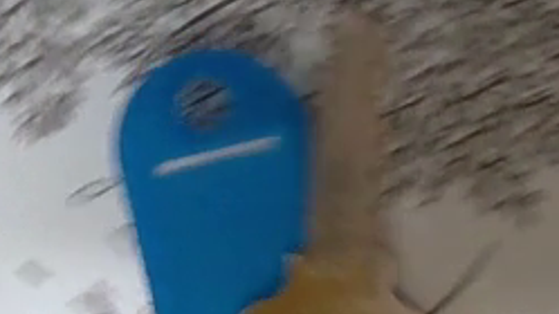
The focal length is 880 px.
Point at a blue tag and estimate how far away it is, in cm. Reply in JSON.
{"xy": [214, 146], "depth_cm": 10.2}
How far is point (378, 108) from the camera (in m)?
0.101
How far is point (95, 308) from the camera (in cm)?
11.4
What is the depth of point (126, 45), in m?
0.105
